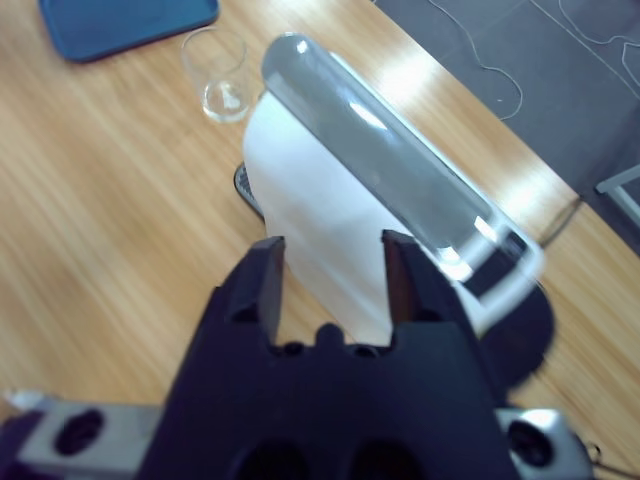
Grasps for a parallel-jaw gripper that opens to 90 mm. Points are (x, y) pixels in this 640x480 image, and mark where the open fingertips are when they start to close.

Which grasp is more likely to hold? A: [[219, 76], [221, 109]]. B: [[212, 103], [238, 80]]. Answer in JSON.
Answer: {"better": "A", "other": "finger_hits_object"}

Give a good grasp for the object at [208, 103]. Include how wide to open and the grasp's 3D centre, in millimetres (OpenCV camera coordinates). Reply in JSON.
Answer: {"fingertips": [[188, 88], [255, 83]], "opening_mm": 80, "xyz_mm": [-130, -206, 363]}

